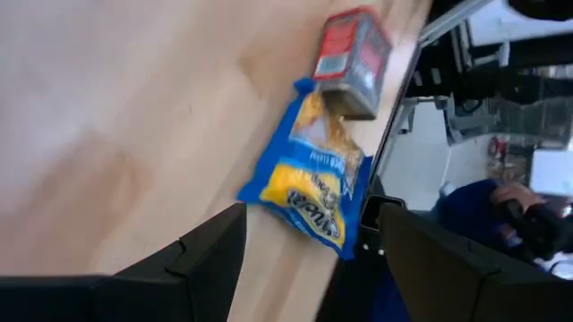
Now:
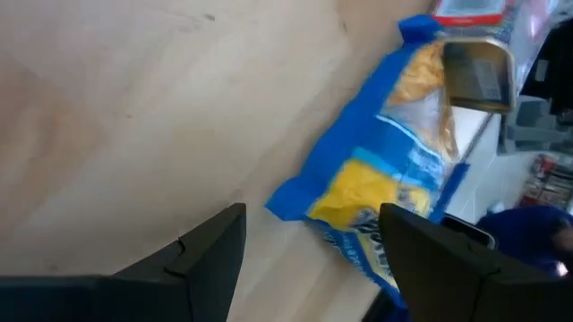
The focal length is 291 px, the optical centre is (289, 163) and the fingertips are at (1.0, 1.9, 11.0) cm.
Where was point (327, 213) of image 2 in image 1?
[271, 195]
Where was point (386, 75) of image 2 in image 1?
[290, 115]
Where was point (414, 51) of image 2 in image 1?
[303, 99]
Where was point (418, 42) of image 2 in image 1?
[305, 93]
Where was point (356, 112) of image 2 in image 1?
[278, 137]
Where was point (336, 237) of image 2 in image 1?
[284, 214]
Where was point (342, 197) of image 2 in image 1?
[278, 184]
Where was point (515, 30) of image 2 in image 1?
[355, 77]
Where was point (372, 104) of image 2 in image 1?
[286, 132]
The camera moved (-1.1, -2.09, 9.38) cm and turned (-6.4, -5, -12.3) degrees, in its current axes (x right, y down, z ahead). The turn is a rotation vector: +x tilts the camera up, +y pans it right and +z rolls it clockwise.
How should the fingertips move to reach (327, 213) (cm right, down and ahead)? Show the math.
Same point in image 1: (271, 195)
Lens distortion: small
Without the rotation = (271, 195) rotated by (6.4, 5, 12.3) degrees = (293, 161)
Parallax in y = 161 - 213 = -52 px
Pixels from centre = 161 - 163 = -2 px
Depth = (focal length × move down - pixels from centre × move ahead) / parallax = (291 × (-2.09) - (-2) × 9.38) / (-52) = (-608.19 - (-18.76)) / (-52) = -589.43 / (-52) = 11.3 cm
Right of the camera = (x - centre x) × depth / focal length = (327 - 289) × 11.3 / 291 = 1.5 cm
Down from the camera = (y - centre y) × depth / focal length = (213 - 163) × 11.3 / 291 = 1.9 cm
From the fingertips = (right, down, depth) - fingertips = (1.5, 1.9, 11.3) - (1.0, 1.9, 11.0) = (0.5, 0.0, 0.3) cm
If I closed now, would that point be between the fingertips? yes
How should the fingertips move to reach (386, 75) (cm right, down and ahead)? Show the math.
Same point in image 1: (290, 115)
Lens distortion: small
Without the rotation = (290, 115) rotated by (6.4, 5, 12.3) degrees = (330, 85)
Parallax in x = 330 - 386 = -56 px
Pixels from centre = 330 - 289 = 41 px
Depth = (focal length × move right - pixels from centre × move ahead) / parallax = (291 × (-1.1) - 41 × 9.38) / (-56) = (-320.1 - 384.58) / (-56) = -704.68 / (-56) = 12.6 cm
Right of the camera = (x - centre x) × depth / focal length = (386 - 289) × 12.6 / 291 = 4.2 cm
Down from the camera = (y - centre y) × depth / focal length = (75 - 163) × 12.6 / 291 = -3.8 cm
From the fingertips = (right, down, depth) - fingertips = (4.2, -3.8, 12.6) - (1.0, 1.9, 11.0) = (3.2, -5.7, 1.6) cm
If I closed now, would that point be between the fingertips? no
